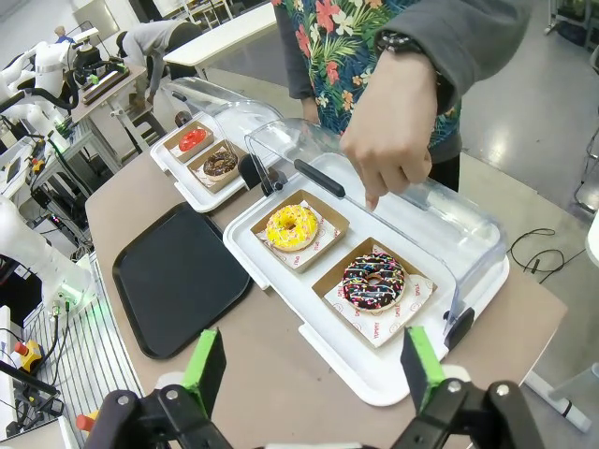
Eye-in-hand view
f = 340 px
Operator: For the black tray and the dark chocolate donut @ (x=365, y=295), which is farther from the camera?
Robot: As for the black tray and the dark chocolate donut @ (x=365, y=295), the farther away is the black tray.
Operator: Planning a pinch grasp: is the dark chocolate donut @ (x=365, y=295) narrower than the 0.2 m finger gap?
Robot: Yes.
